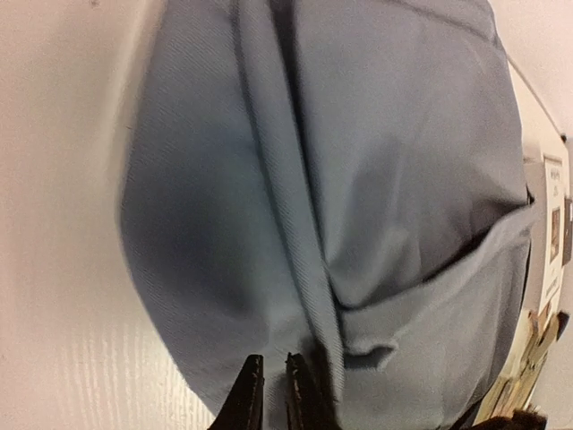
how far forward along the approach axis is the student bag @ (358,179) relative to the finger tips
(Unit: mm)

99 mm.

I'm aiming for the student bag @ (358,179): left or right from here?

Right.

